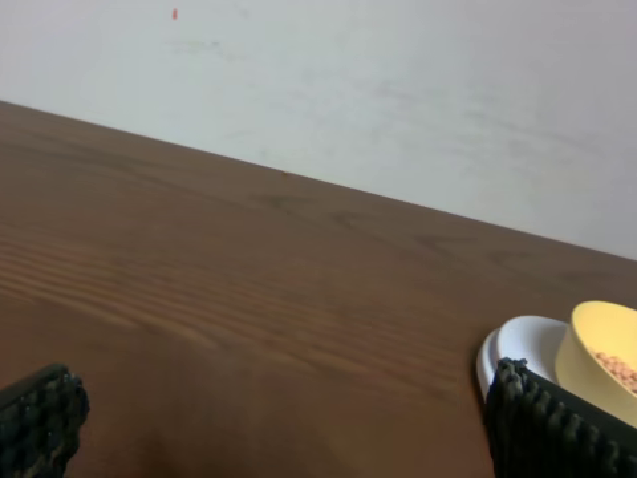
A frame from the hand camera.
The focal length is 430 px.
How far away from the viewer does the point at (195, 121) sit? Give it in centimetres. 58.5 cm.
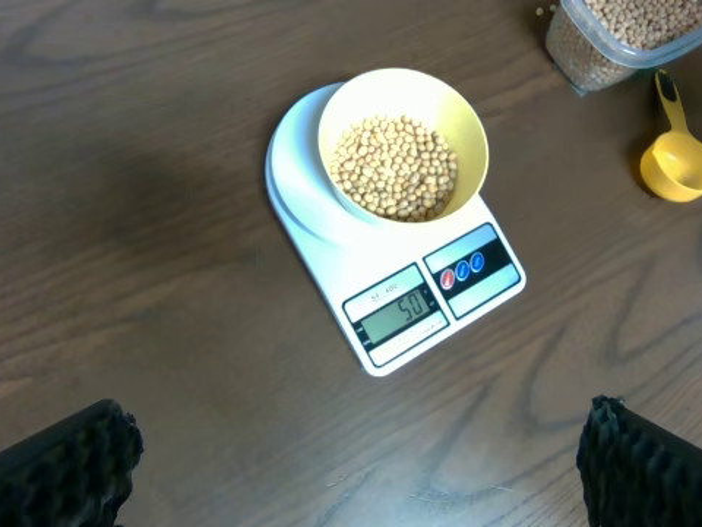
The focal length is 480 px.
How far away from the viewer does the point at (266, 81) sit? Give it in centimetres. 42.0 cm.
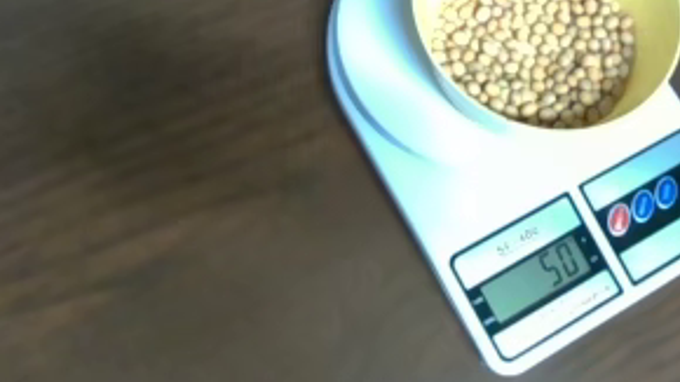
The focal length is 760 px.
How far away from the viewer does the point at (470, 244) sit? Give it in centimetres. 34.9 cm.
